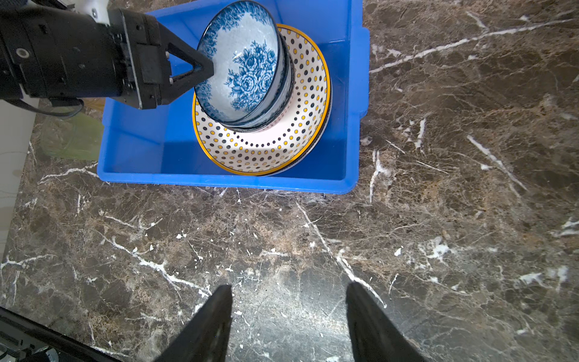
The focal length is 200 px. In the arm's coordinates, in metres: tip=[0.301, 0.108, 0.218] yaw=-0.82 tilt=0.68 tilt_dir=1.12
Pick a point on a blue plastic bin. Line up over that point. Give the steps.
Blue plastic bin: at (151, 151)
Spot straight below the gripper: (328, 240)
Error right in the picture ≈ -0.303 m
Error up in the picture ≈ 0.139 m
Picture right, in the arm's axes = (cos(yaw), sin(yaw)) = (cos(-0.82), sin(-0.82)) = (0.682, -0.731)
Picture up, in the arm's axes = (-sin(yaw), cos(yaw)) = (0.731, 0.682)
Move = error right * picture right + error up * picture up = -0.303 * (0.682, -0.731) + 0.139 * (0.731, 0.682) = (-0.105, 0.316) m
New position = tip + move = (0.301, 0.108) + (-0.105, 0.316) = (0.196, 0.424) m
Length of the move = sqrt((-0.105)^2 + 0.316^2) = 0.333 m
Already lined up (within 0.02 m)? 0.333 >= 0.02, so no
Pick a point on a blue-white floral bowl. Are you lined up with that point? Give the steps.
Blue-white floral bowl: at (242, 43)
Spot straight below the gripper: (328, 240)
Error right in the picture ≈ -0.086 m
Error up in the picture ≈ 0.226 m
Picture right, in the arm's axes = (cos(yaw), sin(yaw)) = (cos(-0.82), sin(-0.82)) = (0.682, -0.731)
Picture up, in the arm's axes = (-sin(yaw), cos(yaw)) = (0.731, 0.682)
Move = error right * picture right + error up * picture up = -0.086 * (0.682, -0.731) + 0.226 * (0.731, 0.682) = (0.107, 0.217) m
New position = tip + move = (0.301, 0.108) + (0.107, 0.217) = (0.408, 0.325) m
Length of the move = sqrt(0.107^2 + 0.217^2) = 0.242 m
Lined up (within 0.02 m)? 0.242 >= 0.02, so no
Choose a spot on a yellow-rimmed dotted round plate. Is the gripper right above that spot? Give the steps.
Yellow-rimmed dotted round plate: at (264, 152)
Spot straight below the gripper: (328, 240)
Error right in the picture ≈ -0.084 m
Error up in the picture ≈ 0.118 m
Picture right, in the arm's axes = (cos(yaw), sin(yaw)) = (cos(-0.82), sin(-0.82)) = (0.682, -0.731)
Picture up, in the arm's axes = (-sin(yaw), cos(yaw)) = (0.731, 0.682)
Move = error right * picture right + error up * picture up = -0.084 * (0.682, -0.731) + 0.118 * (0.731, 0.682) = (0.029, 0.142) m
New position = tip + move = (0.301, 0.108) + (0.029, 0.142) = (0.330, 0.250) m
Length of the move = sqrt(0.029^2 + 0.142^2) = 0.145 m
Lined up (within 0.02 m)? 0.145 >= 0.02, so no
